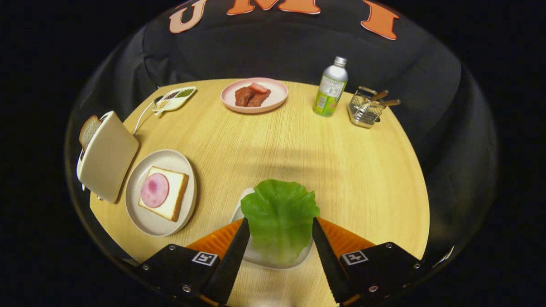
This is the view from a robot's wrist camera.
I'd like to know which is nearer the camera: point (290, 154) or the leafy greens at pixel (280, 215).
The leafy greens at pixel (280, 215) sits closer.

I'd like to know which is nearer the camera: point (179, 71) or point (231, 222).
Point (231, 222) sits closer.

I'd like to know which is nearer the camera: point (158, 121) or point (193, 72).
Point (158, 121) sits closer.

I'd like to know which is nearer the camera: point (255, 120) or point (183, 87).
Point (255, 120) sits closer.

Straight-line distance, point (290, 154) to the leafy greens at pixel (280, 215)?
Looks like 14.8 centimetres.

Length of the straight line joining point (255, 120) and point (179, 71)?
I get 82.5 centimetres.

